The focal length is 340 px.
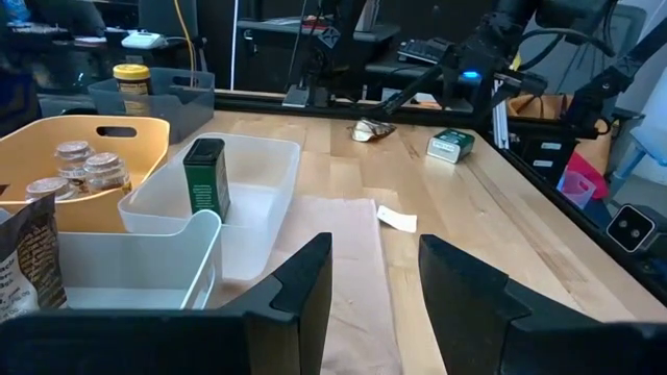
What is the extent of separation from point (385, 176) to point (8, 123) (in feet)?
9.42

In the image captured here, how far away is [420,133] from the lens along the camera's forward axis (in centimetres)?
70.9

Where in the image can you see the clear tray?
[250, 178]

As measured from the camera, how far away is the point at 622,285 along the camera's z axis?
348 millimetres

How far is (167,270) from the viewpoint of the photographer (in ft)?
0.90

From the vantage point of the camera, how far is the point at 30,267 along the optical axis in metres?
0.17

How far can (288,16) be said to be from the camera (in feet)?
3.96

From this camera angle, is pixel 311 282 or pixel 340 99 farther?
pixel 340 99

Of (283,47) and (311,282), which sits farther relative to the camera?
(283,47)

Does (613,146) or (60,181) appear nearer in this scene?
(60,181)

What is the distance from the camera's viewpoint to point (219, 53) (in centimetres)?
290.4

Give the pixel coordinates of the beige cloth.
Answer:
(339, 259)

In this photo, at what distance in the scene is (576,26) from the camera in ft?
1.36

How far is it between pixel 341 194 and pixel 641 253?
35.0cm

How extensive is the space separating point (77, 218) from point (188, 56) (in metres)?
2.44

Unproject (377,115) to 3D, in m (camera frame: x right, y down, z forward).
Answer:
(0.092, -0.170, 0.753)

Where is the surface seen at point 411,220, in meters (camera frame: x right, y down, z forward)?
(0.093, 0.036, 0.420)

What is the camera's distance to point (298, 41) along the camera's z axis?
107.0 centimetres

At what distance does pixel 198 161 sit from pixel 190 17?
9.556ft
